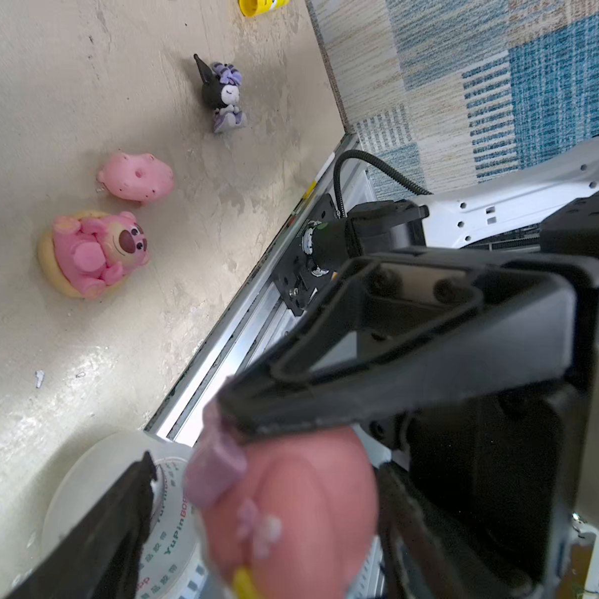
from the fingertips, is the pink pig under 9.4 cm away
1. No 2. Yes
1

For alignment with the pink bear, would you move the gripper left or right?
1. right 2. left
2

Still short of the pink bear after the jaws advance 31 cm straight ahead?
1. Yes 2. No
2

